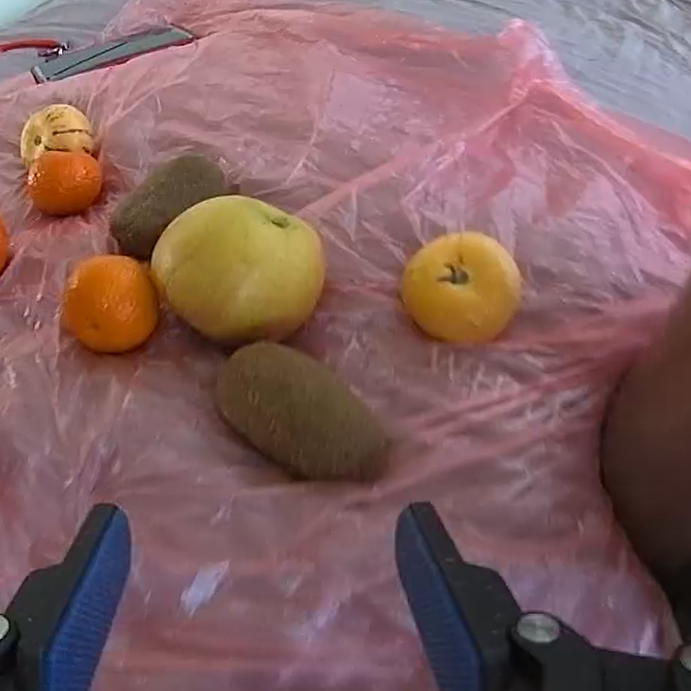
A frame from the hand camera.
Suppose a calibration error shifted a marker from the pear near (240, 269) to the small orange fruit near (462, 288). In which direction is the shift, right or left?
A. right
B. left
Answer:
A. right
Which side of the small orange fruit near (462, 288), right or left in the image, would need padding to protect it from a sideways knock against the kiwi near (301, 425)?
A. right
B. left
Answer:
B. left
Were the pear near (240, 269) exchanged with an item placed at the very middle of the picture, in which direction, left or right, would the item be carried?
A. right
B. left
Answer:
B. left
